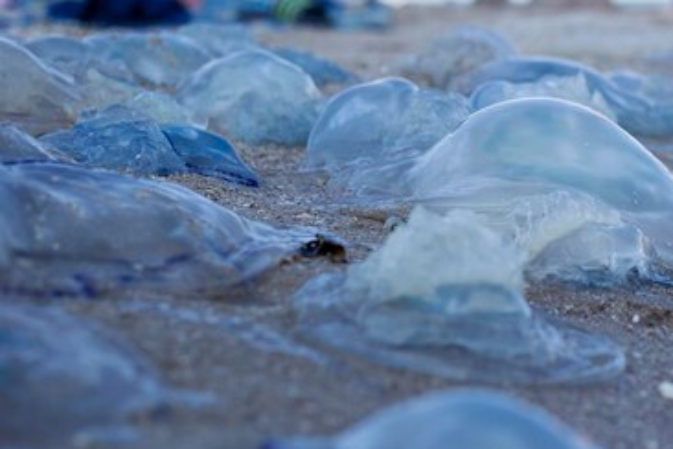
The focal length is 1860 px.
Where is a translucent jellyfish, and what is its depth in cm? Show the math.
Location: (451, 308)
Edge pixels: (311, 282), (620, 352)
Apparent span = sqrt((620 - 311)^2 + (352 - 282)^2) = 317 px
Actual span: about 24.9 cm
Depth = focal length * actual span / apparent span = 1860 * 24.9 / 317 = 146.1 cm
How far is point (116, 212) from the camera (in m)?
1.487
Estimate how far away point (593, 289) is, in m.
1.561
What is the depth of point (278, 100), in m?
1.813
